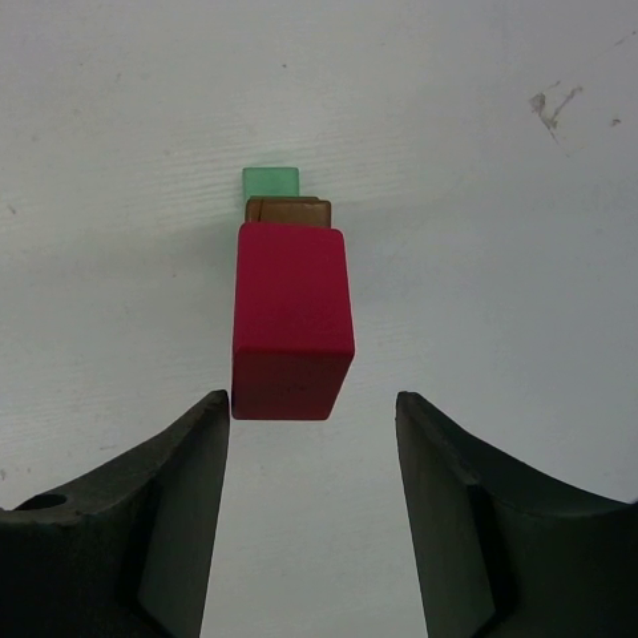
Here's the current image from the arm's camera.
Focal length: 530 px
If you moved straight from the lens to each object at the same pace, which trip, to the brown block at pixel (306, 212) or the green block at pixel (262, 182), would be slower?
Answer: The green block
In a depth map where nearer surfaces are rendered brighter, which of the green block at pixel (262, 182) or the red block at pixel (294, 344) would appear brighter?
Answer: The red block
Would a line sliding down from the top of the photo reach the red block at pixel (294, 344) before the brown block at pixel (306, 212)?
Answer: No
